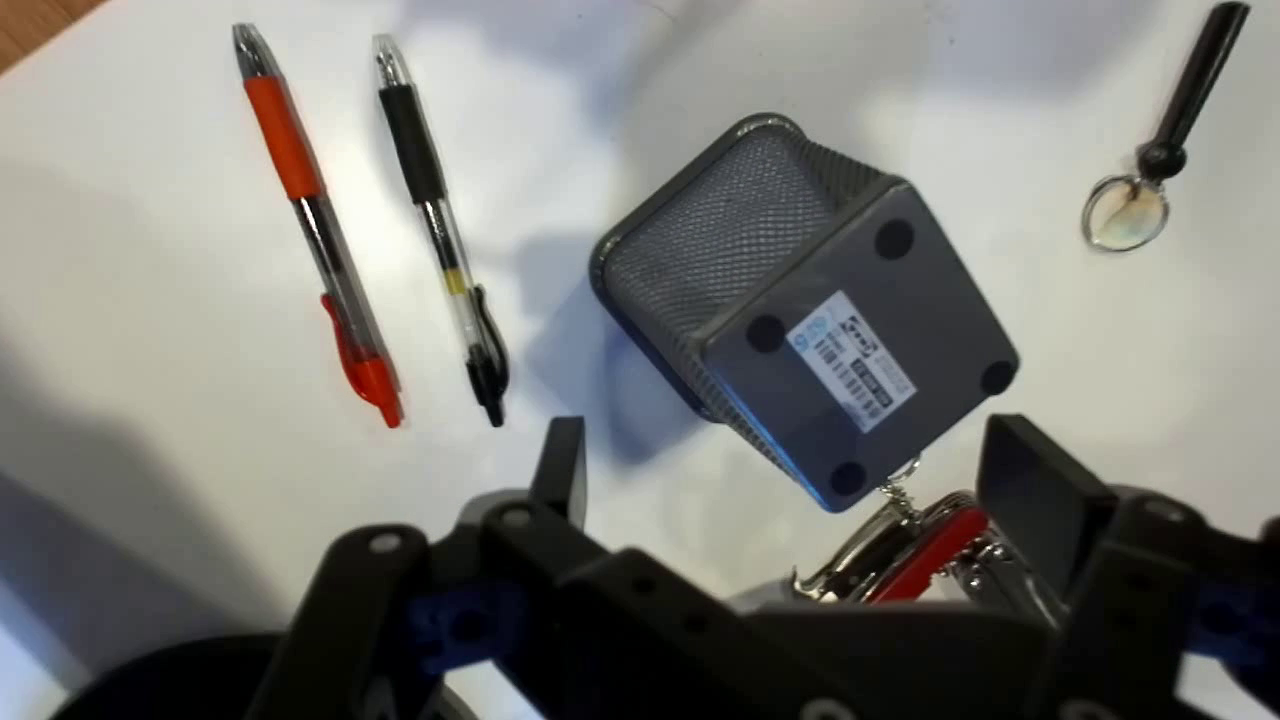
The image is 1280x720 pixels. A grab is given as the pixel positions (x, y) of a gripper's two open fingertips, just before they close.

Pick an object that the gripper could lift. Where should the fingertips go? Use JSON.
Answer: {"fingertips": [[388, 263], [508, 246]]}

